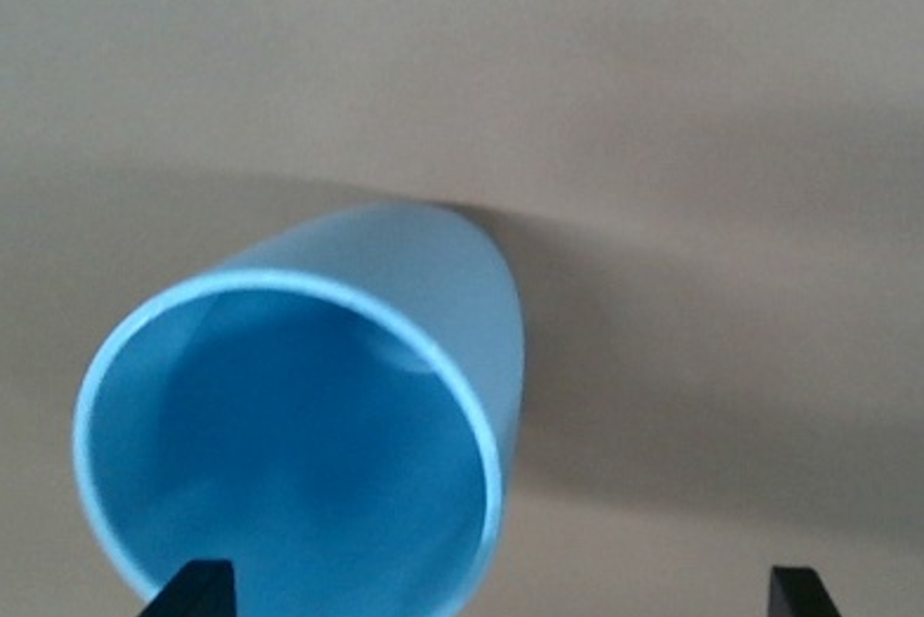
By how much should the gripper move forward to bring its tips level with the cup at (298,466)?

Roughly 5.5 centimeters.

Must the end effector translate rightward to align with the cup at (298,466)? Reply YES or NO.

NO.

